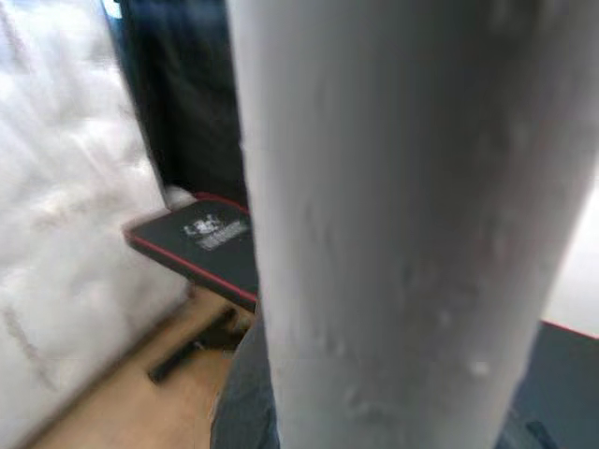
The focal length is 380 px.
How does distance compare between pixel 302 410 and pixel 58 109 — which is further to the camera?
pixel 58 109

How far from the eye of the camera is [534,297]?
0.265 feet

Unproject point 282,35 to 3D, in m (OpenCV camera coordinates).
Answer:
(-0.003, -0.028, 0.058)

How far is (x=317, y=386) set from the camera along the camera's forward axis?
3.17 inches

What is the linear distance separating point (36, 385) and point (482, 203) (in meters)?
1.08

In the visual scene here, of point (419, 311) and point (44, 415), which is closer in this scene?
point (419, 311)

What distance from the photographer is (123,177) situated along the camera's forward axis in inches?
39.73

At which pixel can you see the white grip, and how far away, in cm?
(393, 224), 6.4 cm

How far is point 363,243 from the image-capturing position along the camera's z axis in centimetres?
6.7

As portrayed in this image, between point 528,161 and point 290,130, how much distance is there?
0.129 feet

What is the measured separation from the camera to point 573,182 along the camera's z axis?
7.1cm

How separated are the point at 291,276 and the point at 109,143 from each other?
1.04m

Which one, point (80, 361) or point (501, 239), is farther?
point (80, 361)

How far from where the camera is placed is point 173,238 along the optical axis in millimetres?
868

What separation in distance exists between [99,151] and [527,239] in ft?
3.43

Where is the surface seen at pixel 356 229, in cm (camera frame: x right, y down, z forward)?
(1.0, 0.2, 6.6)

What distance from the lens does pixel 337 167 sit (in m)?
0.06

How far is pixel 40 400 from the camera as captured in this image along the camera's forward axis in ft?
2.85
